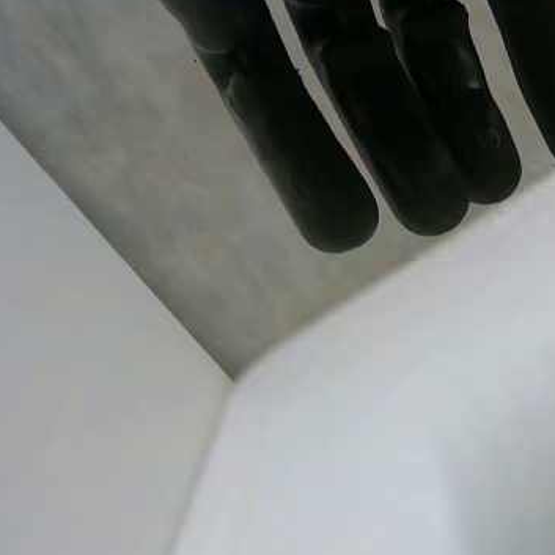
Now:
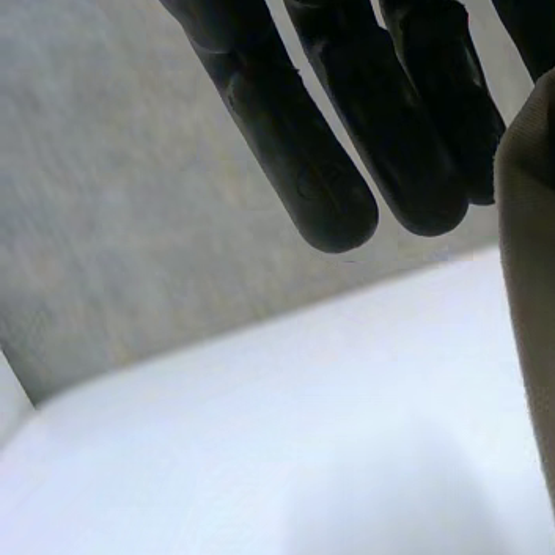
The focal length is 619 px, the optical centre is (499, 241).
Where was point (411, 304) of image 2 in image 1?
[538, 218]
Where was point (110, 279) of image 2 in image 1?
[262, 258]
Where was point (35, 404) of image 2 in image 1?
[233, 379]
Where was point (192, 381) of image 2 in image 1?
[358, 331]
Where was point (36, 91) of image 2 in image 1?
[156, 103]
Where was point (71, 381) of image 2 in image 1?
[255, 355]
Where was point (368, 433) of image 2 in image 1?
[539, 335]
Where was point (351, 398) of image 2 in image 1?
[511, 311]
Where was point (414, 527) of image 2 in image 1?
out of view
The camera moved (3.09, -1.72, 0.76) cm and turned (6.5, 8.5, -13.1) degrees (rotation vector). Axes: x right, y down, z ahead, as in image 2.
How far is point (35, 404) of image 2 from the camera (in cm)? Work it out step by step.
In image 1: (233, 379)
Lens distortion: too large to triangulate
Depth by eye ≈ 61.3 cm
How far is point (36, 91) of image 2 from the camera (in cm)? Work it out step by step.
In image 1: (156, 103)
Lens distortion: too large to triangulate
Depth by eye ≈ 56.9 cm
